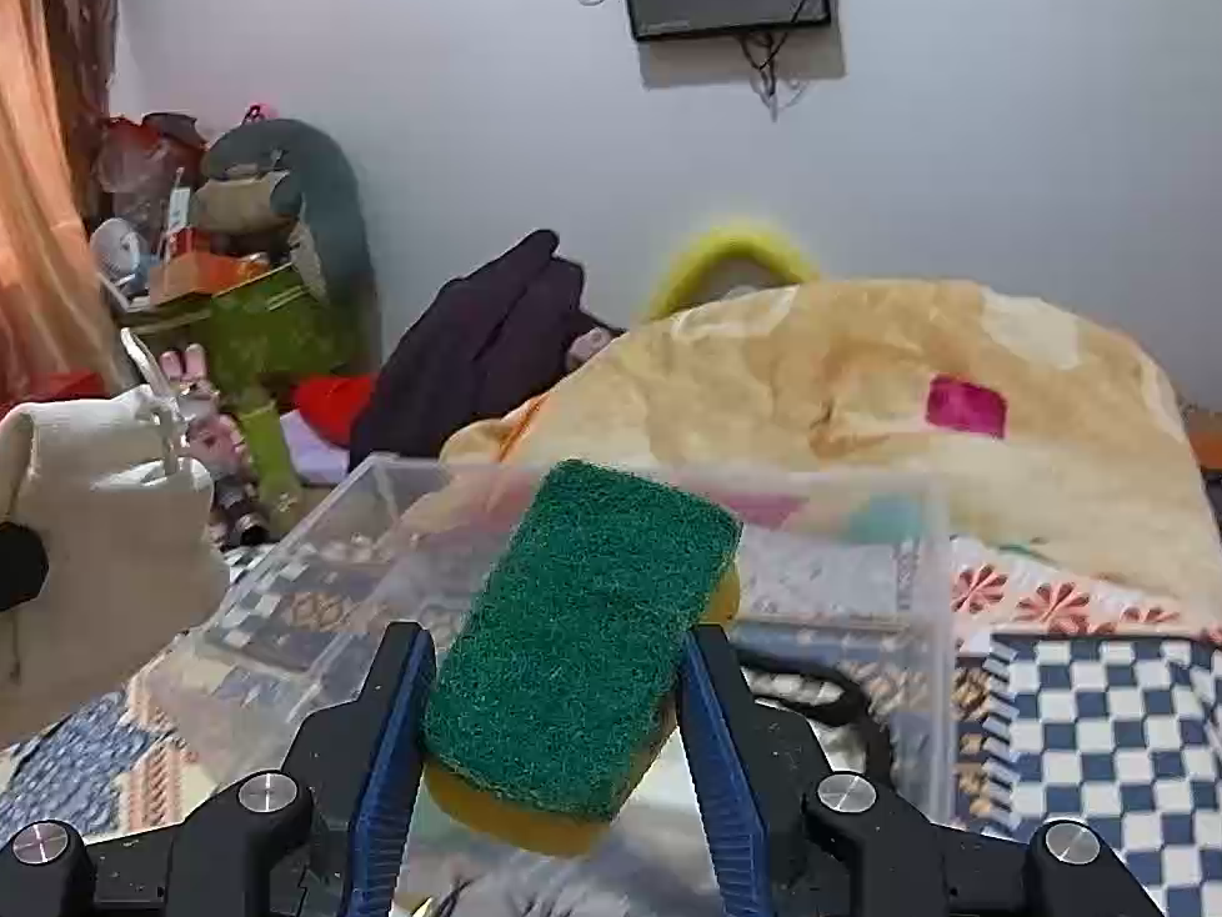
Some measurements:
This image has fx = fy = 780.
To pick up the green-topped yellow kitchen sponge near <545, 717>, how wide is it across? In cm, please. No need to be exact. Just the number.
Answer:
3
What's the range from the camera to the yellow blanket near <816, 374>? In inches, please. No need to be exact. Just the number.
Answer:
30
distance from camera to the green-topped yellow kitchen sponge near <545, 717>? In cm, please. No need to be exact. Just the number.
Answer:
11
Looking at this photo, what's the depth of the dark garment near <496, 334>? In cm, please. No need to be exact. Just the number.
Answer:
98
